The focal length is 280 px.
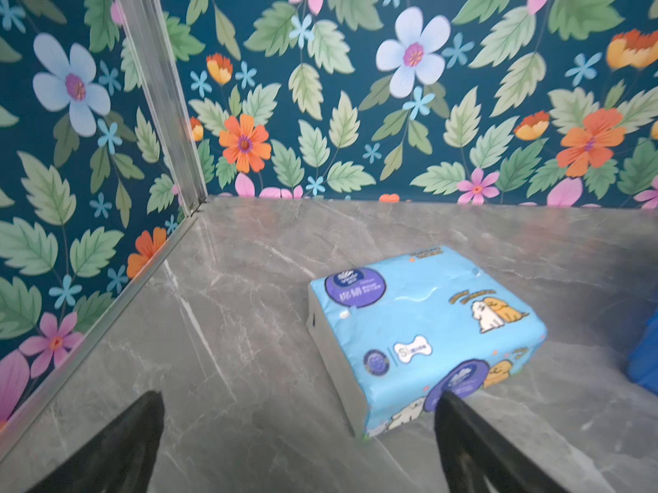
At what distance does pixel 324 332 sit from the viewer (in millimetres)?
208

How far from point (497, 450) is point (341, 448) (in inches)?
5.61

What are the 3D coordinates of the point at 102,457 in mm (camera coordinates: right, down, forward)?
(-55, 48, 62)

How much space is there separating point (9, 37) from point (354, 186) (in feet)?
1.37

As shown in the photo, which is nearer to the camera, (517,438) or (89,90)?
(517,438)

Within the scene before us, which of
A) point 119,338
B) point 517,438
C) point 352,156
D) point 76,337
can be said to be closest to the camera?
point 517,438

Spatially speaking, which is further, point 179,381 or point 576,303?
point 576,303

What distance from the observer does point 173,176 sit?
432 mm

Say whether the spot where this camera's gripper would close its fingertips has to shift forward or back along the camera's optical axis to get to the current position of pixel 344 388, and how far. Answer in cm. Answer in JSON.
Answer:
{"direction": "forward", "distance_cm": 9.9}

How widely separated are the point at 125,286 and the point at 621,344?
1.693ft

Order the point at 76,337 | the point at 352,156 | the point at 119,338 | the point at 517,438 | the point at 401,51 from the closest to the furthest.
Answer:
the point at 517,438 → the point at 119,338 → the point at 76,337 → the point at 401,51 → the point at 352,156

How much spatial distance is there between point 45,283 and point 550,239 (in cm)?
57.4

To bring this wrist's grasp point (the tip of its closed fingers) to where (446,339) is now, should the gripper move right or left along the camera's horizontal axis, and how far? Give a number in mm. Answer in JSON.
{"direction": "right", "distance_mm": 83}

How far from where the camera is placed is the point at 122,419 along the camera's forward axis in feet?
0.24

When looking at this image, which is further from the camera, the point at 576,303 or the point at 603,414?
the point at 576,303

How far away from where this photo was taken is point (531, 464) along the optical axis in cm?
6.6

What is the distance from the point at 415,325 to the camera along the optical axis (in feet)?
0.62

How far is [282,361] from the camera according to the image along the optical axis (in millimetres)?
229

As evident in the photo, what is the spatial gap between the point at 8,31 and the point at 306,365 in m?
0.37

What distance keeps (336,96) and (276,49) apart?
0.333 feet

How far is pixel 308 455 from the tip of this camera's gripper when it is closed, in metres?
0.12

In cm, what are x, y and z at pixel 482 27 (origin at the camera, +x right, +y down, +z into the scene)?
(18.8, -25.5, 36.2)

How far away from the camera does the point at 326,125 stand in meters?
0.43

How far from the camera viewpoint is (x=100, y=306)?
1.000 ft

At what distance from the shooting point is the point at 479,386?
20.8cm

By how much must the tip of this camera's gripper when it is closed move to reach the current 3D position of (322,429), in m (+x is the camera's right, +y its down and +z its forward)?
(0.004, 0.068, 0.098)

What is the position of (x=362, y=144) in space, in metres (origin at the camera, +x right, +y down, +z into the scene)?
(0.050, -0.150, 0.441)
